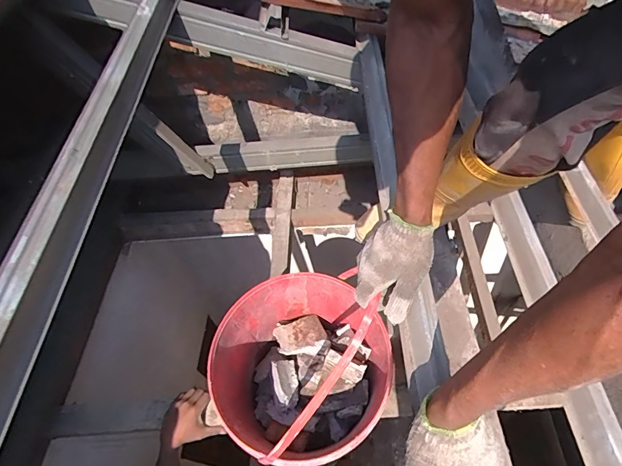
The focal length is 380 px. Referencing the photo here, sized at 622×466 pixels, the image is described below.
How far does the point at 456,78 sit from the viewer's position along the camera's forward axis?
0.402 meters

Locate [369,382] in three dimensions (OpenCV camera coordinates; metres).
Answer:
(0.123, 0.309, 0.780)

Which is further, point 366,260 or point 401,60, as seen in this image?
point 366,260

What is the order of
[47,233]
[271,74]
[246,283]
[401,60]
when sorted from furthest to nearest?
[246,283] → [271,74] → [47,233] → [401,60]

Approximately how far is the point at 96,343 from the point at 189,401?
0.592 metres

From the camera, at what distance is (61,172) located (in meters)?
0.485

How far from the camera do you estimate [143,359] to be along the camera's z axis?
159.7cm

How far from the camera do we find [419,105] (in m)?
0.412

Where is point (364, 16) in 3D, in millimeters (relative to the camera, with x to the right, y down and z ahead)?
(123, -487, 850)

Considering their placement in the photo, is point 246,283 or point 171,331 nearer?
point 171,331

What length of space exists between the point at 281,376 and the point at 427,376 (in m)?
0.385

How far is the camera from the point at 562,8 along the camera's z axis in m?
1.119

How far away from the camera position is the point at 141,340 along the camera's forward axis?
1543 millimetres

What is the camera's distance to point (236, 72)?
119.0 centimetres

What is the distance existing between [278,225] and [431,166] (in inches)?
33.72

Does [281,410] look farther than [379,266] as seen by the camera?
Yes

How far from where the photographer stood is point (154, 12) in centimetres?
76.4

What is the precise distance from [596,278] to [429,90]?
0.854 ft

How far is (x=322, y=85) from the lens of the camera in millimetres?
1237

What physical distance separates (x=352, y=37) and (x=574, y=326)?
1025 millimetres

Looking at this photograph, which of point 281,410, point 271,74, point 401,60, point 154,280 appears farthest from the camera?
point 154,280

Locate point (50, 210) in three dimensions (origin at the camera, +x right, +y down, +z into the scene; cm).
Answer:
(-28.6, -2.5, 45.1)

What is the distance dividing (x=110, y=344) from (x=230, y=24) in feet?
3.780
